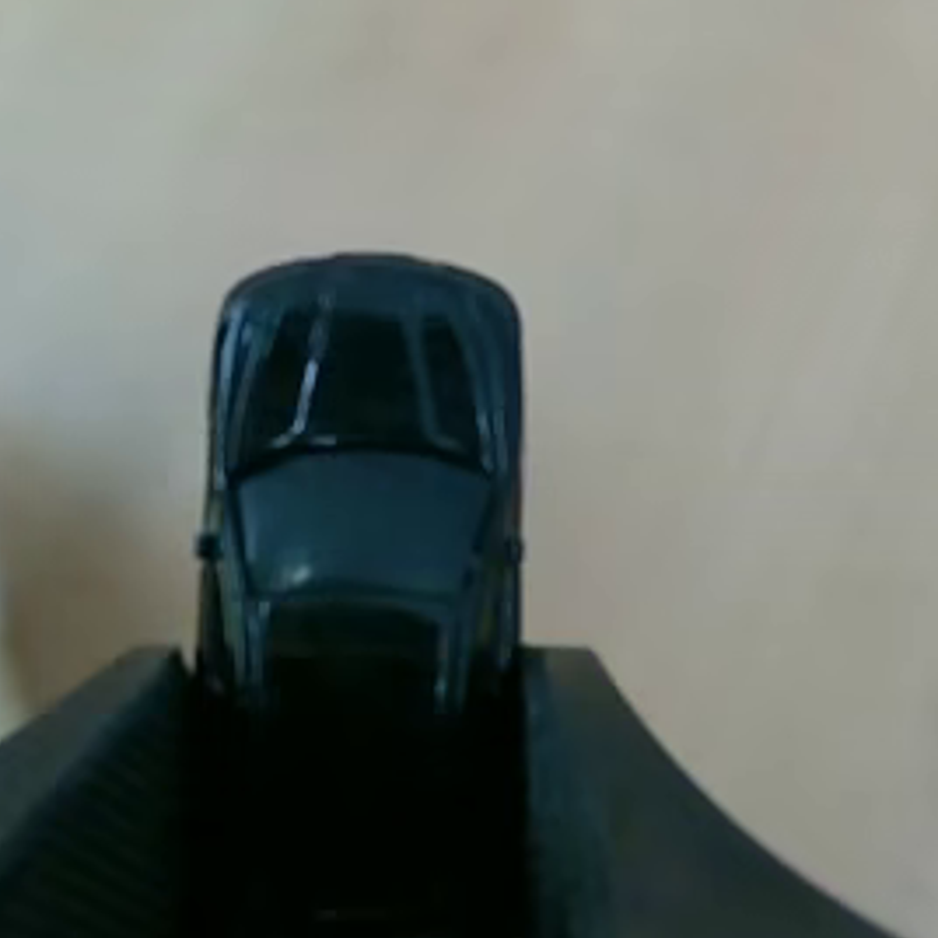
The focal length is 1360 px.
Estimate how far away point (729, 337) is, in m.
0.269
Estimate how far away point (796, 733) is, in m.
0.241
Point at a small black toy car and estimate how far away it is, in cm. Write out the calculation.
Position in the image: (358, 533)
Endpoints: (197, 668), (516, 668)
Size in the image = 516 - 197 = 319 px
Actual size ≈ 2.7 cm
Distance from the camera = focal length × actual size / size in the image = 1360 × 2.7 / 319 = 11.5 cm
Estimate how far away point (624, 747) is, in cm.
9.5
